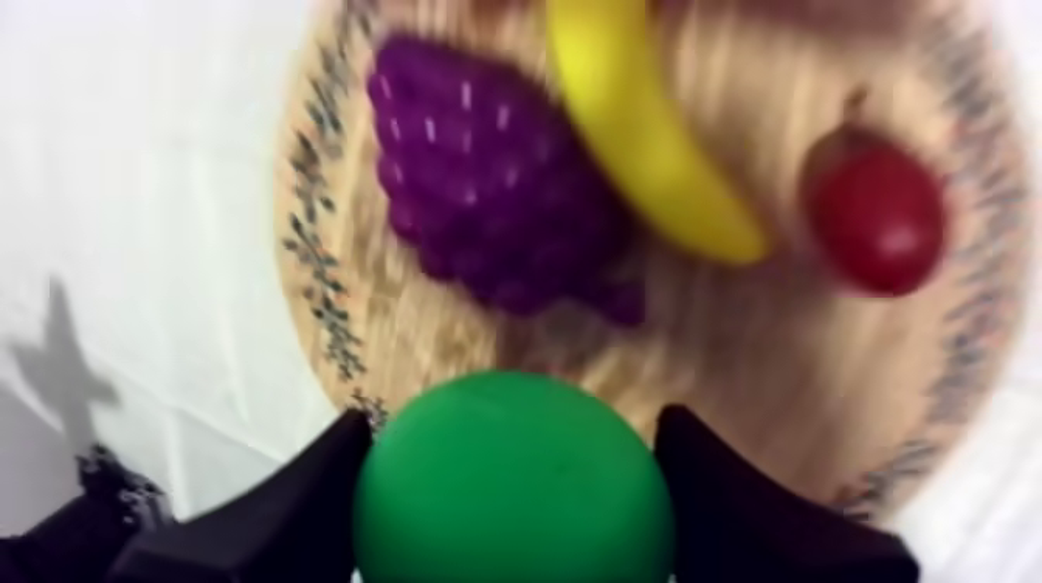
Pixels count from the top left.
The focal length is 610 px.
[request] Which direction, left or right, is a sideways-moving arm going if it passes over the small red fruit seen at <876, 210> before the banana? Return JSON.
[reply] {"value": "left"}
[request] Suppose the small red fruit seen at <876, 210> leans over sideways onto the banana. Which side of the small red fruit seen at <876, 210> should be propped, right or left, camera's view? Return JSON.
[reply] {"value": "left"}
